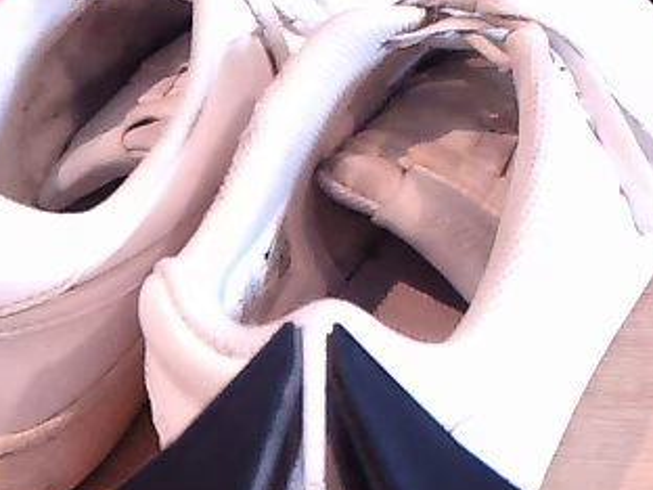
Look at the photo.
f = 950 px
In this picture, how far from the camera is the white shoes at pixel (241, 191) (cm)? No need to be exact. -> Approximately 21 cm
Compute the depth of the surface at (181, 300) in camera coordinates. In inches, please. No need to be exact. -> Approximately 7 in
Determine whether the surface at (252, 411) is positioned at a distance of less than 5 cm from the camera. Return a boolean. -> False
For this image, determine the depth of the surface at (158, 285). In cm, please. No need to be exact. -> Approximately 19 cm
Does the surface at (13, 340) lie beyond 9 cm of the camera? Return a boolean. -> True
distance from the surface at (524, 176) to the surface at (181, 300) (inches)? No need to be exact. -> Approximately 3 in
